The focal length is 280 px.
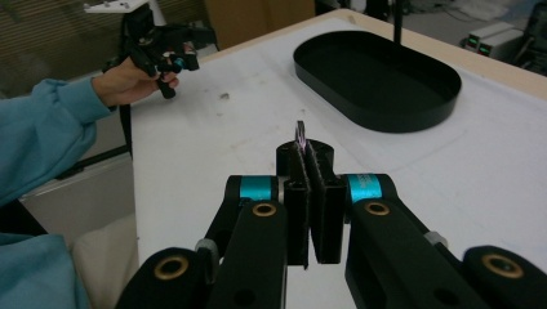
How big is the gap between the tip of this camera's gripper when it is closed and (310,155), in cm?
1.2

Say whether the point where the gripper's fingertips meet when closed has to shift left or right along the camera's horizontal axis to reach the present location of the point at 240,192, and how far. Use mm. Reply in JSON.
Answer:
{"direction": "left", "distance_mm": 19}

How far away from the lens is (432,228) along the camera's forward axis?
0.254m

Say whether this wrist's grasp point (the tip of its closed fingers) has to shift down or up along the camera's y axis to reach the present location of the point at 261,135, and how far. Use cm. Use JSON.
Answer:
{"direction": "up", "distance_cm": 3.2}

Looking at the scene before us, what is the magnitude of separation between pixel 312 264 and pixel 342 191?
0.634 feet

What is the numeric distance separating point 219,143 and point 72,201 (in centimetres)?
136.0

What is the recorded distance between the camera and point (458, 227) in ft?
0.818

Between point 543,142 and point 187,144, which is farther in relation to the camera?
point 187,144

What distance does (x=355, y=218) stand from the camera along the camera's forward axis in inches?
2.73

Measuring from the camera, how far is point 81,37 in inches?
83.83

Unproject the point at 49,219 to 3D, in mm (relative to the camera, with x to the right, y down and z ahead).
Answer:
(-1060, 312, 1317)

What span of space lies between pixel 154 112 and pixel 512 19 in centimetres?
247.2

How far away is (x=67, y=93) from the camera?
17.52 inches

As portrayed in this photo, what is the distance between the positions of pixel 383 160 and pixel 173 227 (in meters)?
0.250

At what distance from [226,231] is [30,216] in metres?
0.703

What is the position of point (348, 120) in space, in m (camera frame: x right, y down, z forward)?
(0.104, -0.046, 0.387)

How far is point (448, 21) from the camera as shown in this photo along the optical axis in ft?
6.825

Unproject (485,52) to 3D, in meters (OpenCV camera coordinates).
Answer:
(1.080, -0.519, 1.414)

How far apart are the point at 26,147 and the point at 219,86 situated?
32.0 cm

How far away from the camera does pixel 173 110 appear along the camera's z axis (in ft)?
1.644

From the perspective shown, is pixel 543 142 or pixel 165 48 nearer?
pixel 543 142

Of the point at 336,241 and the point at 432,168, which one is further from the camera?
the point at 432,168

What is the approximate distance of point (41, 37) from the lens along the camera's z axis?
2.035 metres

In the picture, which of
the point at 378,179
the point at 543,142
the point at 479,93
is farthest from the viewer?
the point at 479,93

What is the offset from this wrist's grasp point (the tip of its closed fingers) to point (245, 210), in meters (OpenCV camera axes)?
(-0.016, 0.008, -0.043)

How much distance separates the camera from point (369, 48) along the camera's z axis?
1.690 ft

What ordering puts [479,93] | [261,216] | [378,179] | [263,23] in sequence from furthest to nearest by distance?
[263,23] → [479,93] → [378,179] → [261,216]
